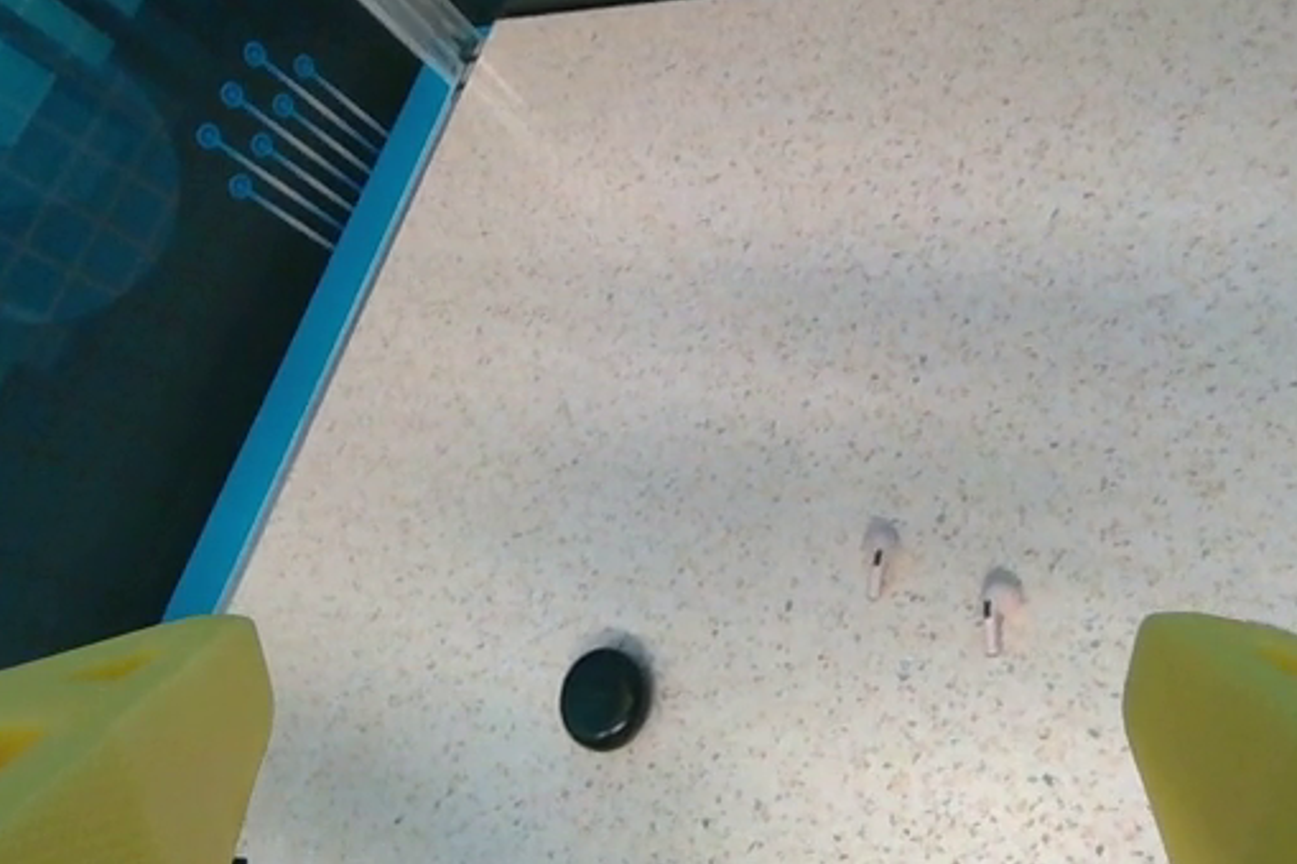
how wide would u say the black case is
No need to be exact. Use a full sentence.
To grasp the black case, the gripper must open about 5 cm.

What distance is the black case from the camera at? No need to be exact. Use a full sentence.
Looking through the camera, the black case is about 49 cm away.

